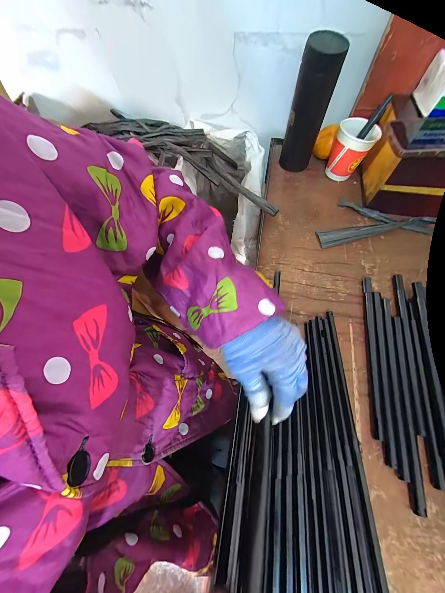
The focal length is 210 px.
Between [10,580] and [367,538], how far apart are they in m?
0.312

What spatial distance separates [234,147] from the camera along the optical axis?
490mm

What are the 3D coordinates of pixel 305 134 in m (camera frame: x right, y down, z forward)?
(0.165, -0.322, 0.421)

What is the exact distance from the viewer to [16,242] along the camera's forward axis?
124 mm

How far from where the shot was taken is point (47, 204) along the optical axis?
135mm

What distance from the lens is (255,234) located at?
0.473 m

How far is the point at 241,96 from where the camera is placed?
23.76 inches

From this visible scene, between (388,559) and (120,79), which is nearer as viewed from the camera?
(388,559)

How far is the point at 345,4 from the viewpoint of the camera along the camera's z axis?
1.334 ft

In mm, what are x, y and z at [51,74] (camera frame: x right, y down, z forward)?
(-387, -503, 479)

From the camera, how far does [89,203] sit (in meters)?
0.178

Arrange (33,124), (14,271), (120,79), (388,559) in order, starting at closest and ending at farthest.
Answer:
(14,271) < (33,124) < (388,559) < (120,79)

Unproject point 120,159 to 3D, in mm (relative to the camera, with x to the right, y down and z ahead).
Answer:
(-100, -134, 206)

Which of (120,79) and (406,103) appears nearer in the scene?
(406,103)

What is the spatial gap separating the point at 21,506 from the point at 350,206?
0.562 metres

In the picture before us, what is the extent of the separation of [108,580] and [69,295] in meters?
0.306

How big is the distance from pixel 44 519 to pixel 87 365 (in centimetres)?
9.0

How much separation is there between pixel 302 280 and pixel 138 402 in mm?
307

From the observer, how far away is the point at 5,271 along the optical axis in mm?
120

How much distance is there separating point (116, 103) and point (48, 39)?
136 mm

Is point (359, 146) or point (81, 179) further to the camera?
point (359, 146)

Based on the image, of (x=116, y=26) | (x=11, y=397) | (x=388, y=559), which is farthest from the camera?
(x=116, y=26)

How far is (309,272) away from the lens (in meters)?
0.367
